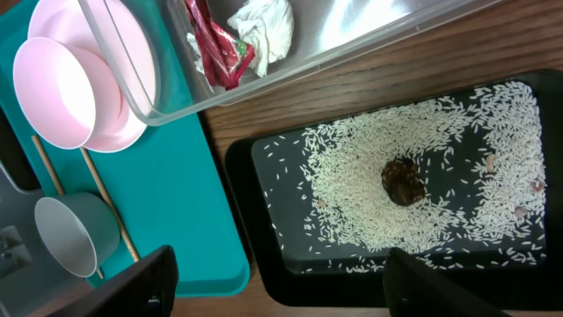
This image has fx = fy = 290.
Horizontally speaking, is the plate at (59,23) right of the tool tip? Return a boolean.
false
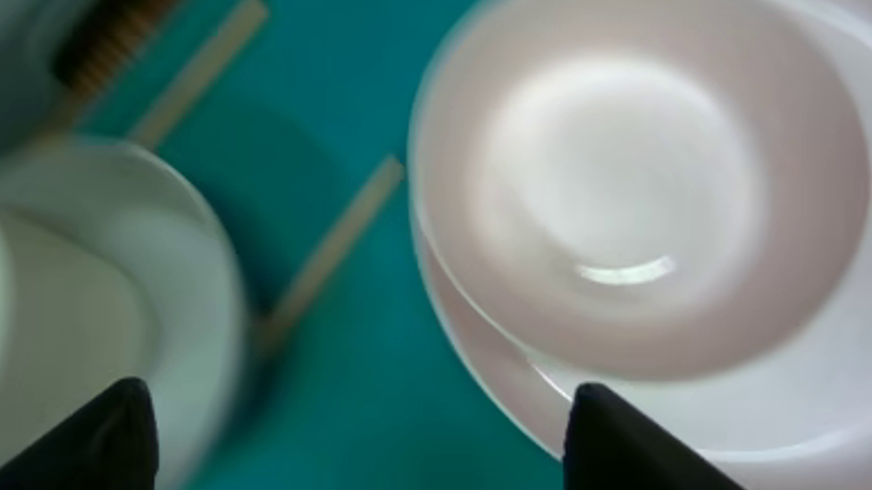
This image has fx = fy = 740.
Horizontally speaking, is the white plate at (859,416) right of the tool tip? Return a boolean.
true
